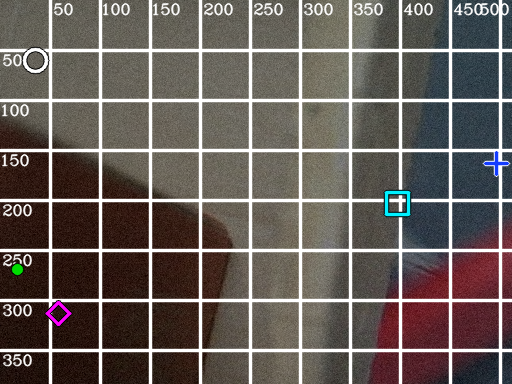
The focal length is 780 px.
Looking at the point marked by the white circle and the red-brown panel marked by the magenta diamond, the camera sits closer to the red-brown panel marked by the magenta diamond.
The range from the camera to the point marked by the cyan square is 6.6 in.
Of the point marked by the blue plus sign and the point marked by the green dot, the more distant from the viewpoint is the point marked by the blue plus sign.
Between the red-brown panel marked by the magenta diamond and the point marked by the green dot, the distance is 0.5 in.
